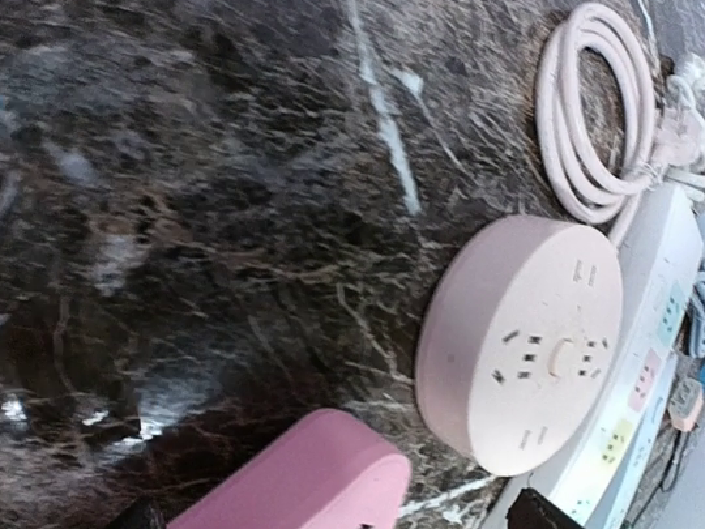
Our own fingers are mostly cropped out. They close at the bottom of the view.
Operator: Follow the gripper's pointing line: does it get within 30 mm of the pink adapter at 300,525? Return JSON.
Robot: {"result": true}
